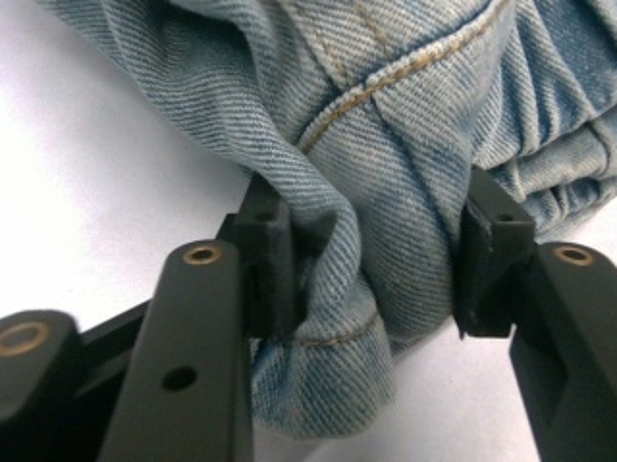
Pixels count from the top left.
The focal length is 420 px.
[request] If I'm looking through this camera, how far away is the jeans seen at [382, 181]? Reply in plain English.
[reply] The range from the camera to the jeans seen at [382, 181] is 3.2 in.
[request] how far is pixel [479, 276] from the jeans seen at [382, 181] in real life
Reply in plain English.
[reply] Measured in 3D, the distance from the jeans seen at [382, 181] to pixel [479, 276] is 1.0 in.
[request] Under 5 in from the camera, pixel [373, 197]? Return a boolean.
[reply] true
